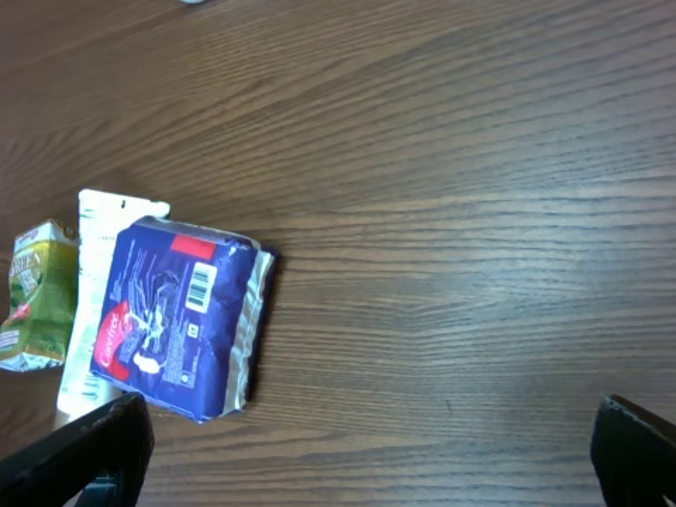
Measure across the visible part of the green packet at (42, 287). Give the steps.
Physical size ≈ 13.2 cm
Endpoints: (25, 370), (56, 222)
Size in pixels = sqrt((56 - 25)^2 + (370 - 222)^2) = 151 px
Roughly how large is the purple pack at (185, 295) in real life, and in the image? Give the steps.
Physical size ≈ 13.0 cm
Endpoints: (162, 406), (201, 226)
Size in pixels = sqrt((201 - 162)^2 + (406 - 226)^2) = 184 px
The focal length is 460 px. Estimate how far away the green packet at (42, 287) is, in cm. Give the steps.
Distance from the camera = focal length * physical size / size in pixels = 460 * 13.2 / 151 = 40.2 cm
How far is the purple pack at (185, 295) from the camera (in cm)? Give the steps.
Distance from the camera = focal length * physical size / size in pixels = 460 * 13.0 / 184 = 32.5 cm
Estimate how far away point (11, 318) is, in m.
0.393
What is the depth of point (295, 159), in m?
0.366
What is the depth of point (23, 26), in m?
0.521
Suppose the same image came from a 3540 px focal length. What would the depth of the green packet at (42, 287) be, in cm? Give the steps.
Distance from the camera = focal length * physical size / size in pixels = 3540 * 13.2 / 151 = 309.5 cm
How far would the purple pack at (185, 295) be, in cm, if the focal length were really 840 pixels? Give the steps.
Distance from the camera = focal length * physical size / size in pixels = 840 * 13.0 / 184 = 59.3 cm
